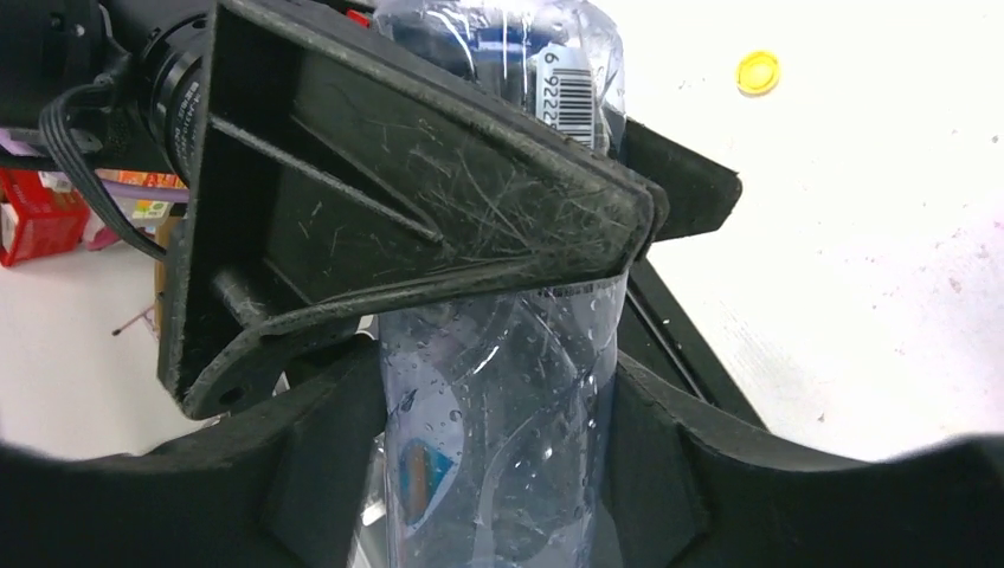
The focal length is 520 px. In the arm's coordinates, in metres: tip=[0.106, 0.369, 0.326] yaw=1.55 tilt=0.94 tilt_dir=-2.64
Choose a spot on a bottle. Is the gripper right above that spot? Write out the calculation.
Bottle: pixel (496, 361)
Going straight down, the gripper lands at: (487, 346)
Error right in the image: about 0.024 m
Error up in the image: about 0.005 m, ignoring height (the point only appears below the landing spot because of the viewpoint)
Image right, in the arm's axes = (cos(yaw), sin(yaw)) = (cos(1.55), sin(1.55)) = (0.021, 1.000)
Image up, in the arm's axes = (-sin(yaw), cos(yaw)) = (-1.000, 0.021)
Move = error right * image right + error up * image up = 0.024 * (0.021, 1.000) + 0.005 * (-1.000, 0.021) = (-0.004, 0.024) m
Goal = tip + move = (0.106, 0.369) + (-0.004, 0.024) = (0.102, 0.393) m
Length of the move = sqrt((-0.004)^2 + 0.024^2) = 0.024 m
Lined up (within 0.02 m)? 0.024 >= 0.02, so no
